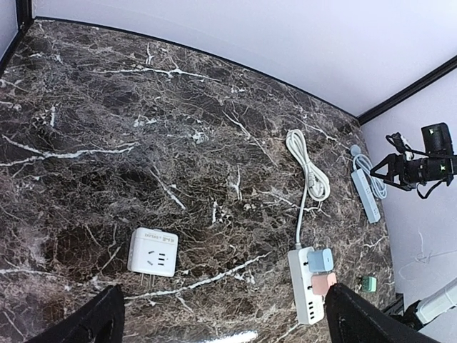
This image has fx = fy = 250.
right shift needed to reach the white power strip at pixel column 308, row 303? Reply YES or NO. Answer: YES.
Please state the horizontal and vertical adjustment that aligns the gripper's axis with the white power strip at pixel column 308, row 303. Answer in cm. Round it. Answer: The gripper should go 16 centimetres right and 31 centimetres down.
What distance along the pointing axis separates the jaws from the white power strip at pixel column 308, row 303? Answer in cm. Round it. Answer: 21 centimetres ahead.
